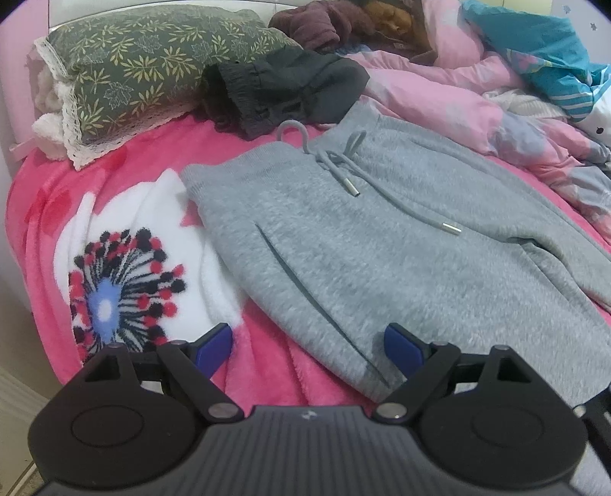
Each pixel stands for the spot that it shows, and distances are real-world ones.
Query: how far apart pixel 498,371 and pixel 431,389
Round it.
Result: 0.03 meters
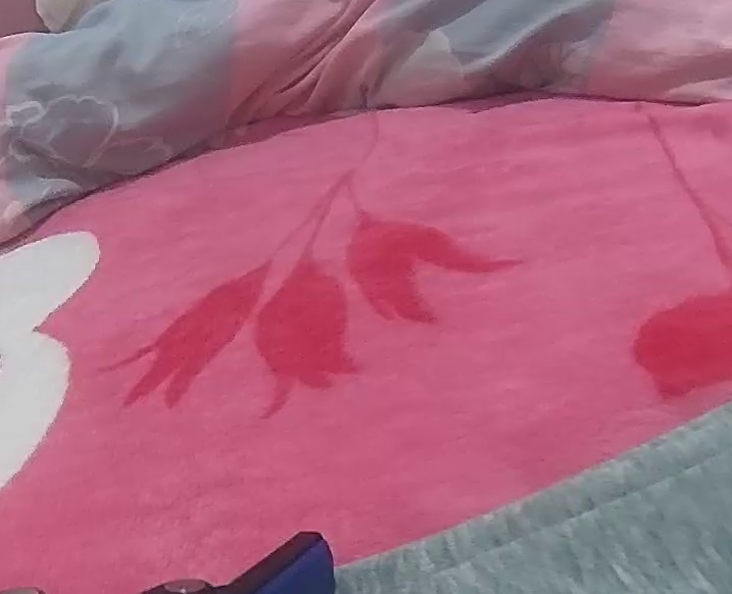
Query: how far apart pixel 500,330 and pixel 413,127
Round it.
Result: 0.19 meters
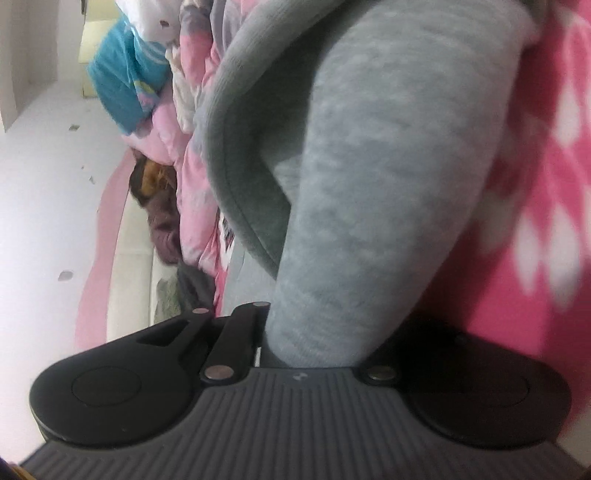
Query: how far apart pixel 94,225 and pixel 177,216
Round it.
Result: 0.62 meters
